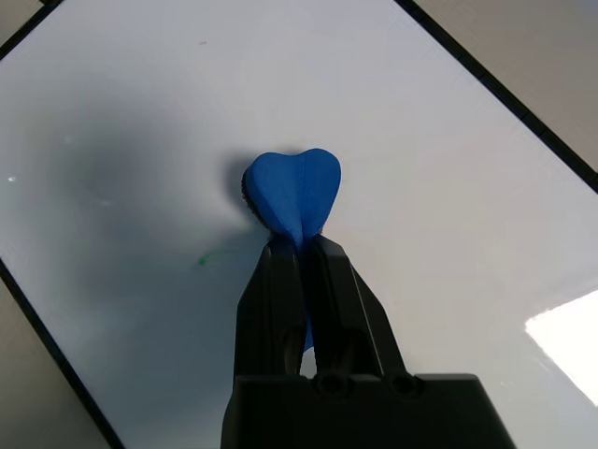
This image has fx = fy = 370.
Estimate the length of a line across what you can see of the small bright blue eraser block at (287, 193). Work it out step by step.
True size ~ 3.9 cm
Edges: (265, 226), (319, 148)
Size in the image = sqrt((319 - 265)**2 + (226 - 148)**2) = 95 px
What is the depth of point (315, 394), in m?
0.067
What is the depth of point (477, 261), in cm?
17.2
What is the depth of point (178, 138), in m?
0.191
